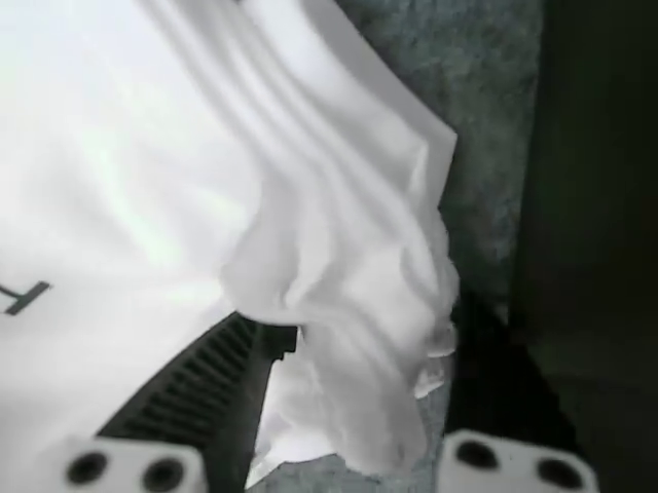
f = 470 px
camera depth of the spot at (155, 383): 91 millimetres
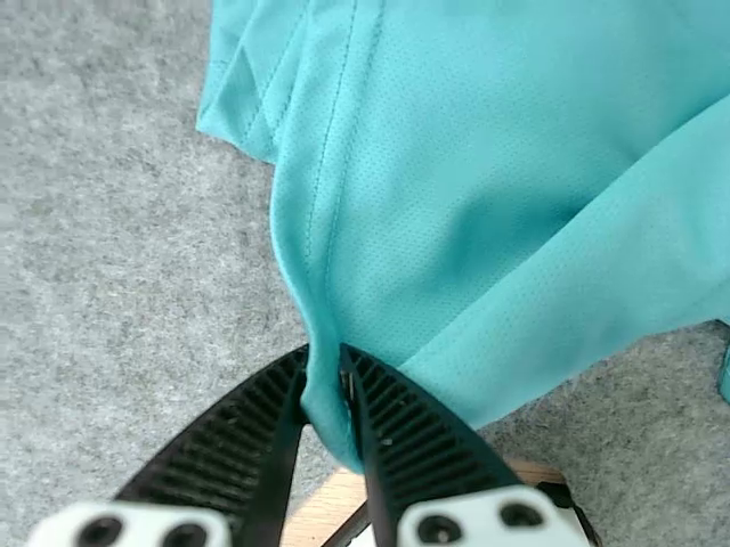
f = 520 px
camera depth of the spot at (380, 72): 134 millimetres
